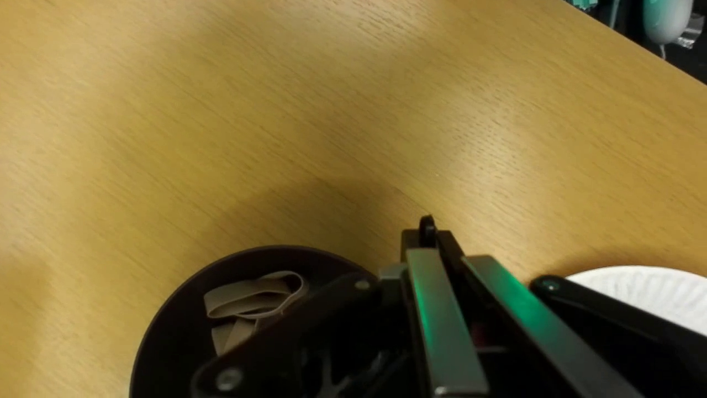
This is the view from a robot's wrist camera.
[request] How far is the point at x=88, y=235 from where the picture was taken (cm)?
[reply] about 29.5 centimetres
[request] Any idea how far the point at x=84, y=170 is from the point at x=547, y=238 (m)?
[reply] about 0.336 metres
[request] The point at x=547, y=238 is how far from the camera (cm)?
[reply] about 28.2 centimetres
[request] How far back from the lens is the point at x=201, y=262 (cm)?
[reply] about 29.0 centimetres
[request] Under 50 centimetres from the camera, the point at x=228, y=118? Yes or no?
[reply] yes
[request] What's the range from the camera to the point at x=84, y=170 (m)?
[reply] about 0.297 metres
